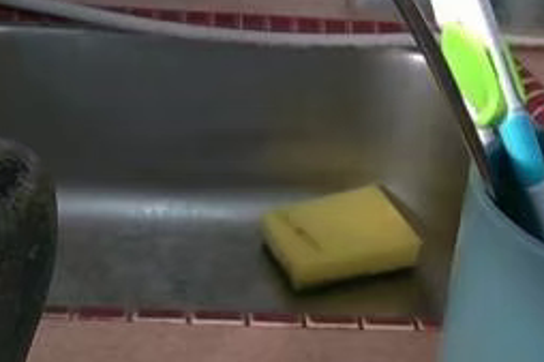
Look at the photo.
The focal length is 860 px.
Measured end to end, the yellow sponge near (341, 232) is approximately 9.8 centimetres.
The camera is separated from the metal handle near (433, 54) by 20.5 centimetres.
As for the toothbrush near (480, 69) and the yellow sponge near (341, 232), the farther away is the yellow sponge.
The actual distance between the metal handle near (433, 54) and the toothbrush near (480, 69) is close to 1.2 centimetres.
